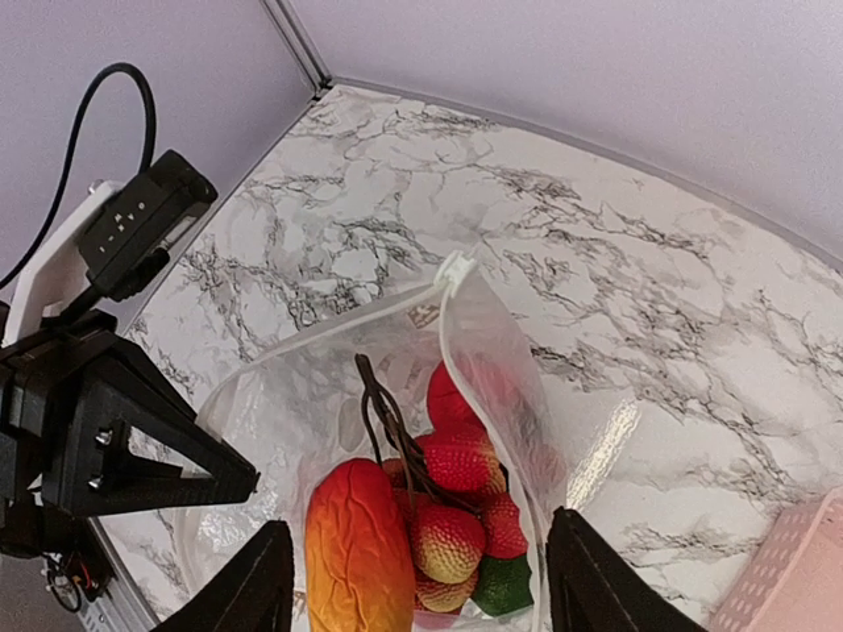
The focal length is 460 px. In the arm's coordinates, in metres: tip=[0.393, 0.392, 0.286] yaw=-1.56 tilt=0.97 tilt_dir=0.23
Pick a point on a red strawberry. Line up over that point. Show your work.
Red strawberry: at (445, 536)
Spot straight below the gripper: (492, 533)
Offset right in the picture: about -0.018 m
Offset up in the picture: about -0.001 m
Picture right, in the arm's axes = (cos(yaw), sin(yaw)) = (cos(-1.56), sin(-1.56)) = (0.011, -1.000)
Picture up, in the arm's axes = (-sin(yaw), cos(yaw)) = (1.000, 0.011)
Move = offset right * picture right + offset up * picture up = -0.018 * (0.011, -1.000) + (-0.001) * (1.000, 0.011) = (-0.001, 0.018) m
Goal = tip + move = (0.393, 0.392) + (-0.001, 0.018) = (0.392, 0.410) m
Length of the move = sqrt((-0.001)^2 + 0.018^2) = 0.018 m
Lined up already (within 0.02 m)? 0.018 < 0.02, so yes
